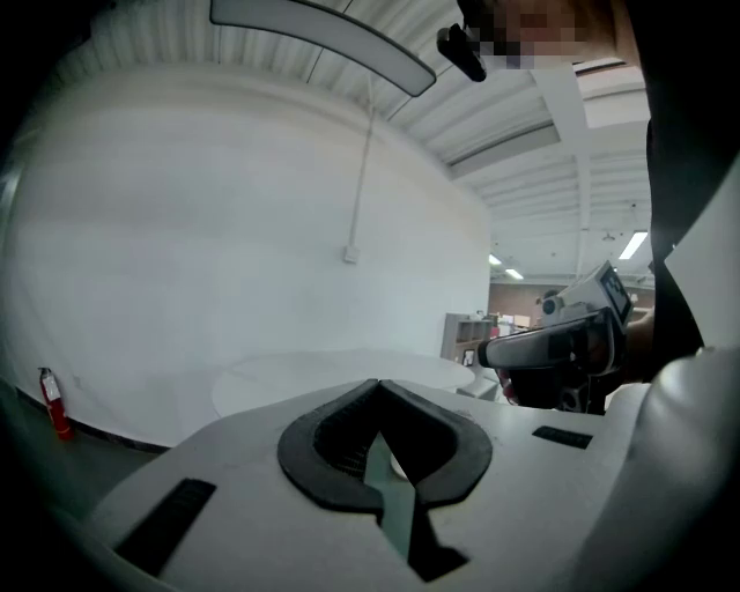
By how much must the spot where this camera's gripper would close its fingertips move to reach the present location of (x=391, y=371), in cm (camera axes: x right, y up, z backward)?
(8.4, -32.9, -72.0)

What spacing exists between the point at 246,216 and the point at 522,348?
108.0 cm

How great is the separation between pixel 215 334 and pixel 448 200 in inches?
82.69

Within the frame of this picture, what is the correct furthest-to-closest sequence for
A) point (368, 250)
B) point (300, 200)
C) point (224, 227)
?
point (368, 250)
point (300, 200)
point (224, 227)

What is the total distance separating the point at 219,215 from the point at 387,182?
1.102 metres

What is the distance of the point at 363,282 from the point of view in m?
1.098

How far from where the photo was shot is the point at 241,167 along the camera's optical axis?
0.681 meters

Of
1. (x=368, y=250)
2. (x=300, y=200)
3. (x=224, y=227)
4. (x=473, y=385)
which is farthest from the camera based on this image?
(x=473, y=385)

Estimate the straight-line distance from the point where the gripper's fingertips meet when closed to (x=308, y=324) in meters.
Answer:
0.906

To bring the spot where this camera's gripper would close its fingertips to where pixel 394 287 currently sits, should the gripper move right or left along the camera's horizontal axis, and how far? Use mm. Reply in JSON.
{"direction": "right", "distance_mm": 148}

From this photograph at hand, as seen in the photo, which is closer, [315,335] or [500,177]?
[315,335]

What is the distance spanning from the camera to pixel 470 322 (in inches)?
64.36

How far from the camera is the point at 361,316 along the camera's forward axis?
3.615 ft

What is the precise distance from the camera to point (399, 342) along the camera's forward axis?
4.206 ft

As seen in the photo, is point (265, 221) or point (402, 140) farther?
point (402, 140)

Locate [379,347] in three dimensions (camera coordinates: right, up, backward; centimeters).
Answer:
(4.8, -36.4, -119.0)

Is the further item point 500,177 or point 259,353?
point 500,177

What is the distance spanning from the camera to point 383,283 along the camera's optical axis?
1179 millimetres

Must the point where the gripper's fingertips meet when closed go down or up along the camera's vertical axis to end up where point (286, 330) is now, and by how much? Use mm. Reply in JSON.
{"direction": "down", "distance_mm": 133}

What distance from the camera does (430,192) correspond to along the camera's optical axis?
1.405 m

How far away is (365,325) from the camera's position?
44.20 inches

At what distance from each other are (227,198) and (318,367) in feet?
3.214

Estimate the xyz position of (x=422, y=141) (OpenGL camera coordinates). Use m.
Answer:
(0.480, 1.491, -1.334)

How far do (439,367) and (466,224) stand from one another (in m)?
1.588

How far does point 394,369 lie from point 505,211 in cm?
278.0

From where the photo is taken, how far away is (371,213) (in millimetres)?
1103

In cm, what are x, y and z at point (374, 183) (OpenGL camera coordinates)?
(0.8, 78.5, -109.8)
